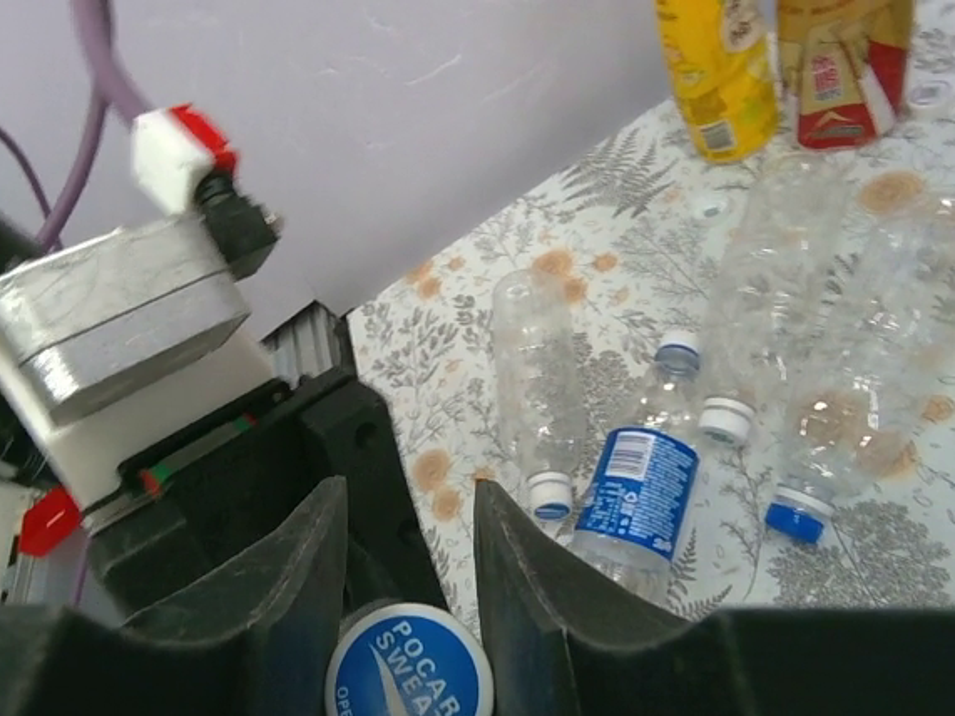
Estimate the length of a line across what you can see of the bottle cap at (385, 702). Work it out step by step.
Real size ≈ 2.7 cm
Opposite edges: (325, 702), (492, 702)
Apparent size = 492 − 325 = 167 px
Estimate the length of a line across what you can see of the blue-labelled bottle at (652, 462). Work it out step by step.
Real size ≈ 5.9 cm
Opposite edges: (604, 451), (695, 473)
Apparent size = √((695 − 604)² + (473 − 451)²) = 94 px
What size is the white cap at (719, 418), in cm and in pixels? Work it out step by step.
Real size ≈ 2.9 cm
Opposite edges: (701, 413), (749, 427)
Apparent size = √((749 − 701)² + (427 − 413)²) = 50 px
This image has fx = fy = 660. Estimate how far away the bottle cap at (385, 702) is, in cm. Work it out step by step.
Depth = focal length × real size / apparent size = 660 × 2.7 / 167 = 10.7 cm
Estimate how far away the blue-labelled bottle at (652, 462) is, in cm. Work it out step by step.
Depth = focal length × real size / apparent size = 660 × 5.9 / 94 = 41.4 cm
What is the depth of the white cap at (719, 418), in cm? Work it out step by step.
Depth = focal length × real size / apparent size = 660 × 2.9 / 50 = 38.3 cm
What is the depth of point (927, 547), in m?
0.36
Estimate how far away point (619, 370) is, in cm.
52.2
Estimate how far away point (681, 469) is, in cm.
42.0
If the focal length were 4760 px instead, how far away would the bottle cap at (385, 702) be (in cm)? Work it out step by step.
Depth = focal length × real size / apparent size = 4760 × 2.7 / 167 = 77.0 cm
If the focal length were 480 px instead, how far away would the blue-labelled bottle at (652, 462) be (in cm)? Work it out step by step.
Depth = focal length × real size / apparent size = 480 × 5.9 / 94 = 30.1 cm
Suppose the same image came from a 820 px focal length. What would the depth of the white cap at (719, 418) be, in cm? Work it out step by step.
Depth = focal length × real size / apparent size = 820 × 2.9 / 50 = 47.6 cm
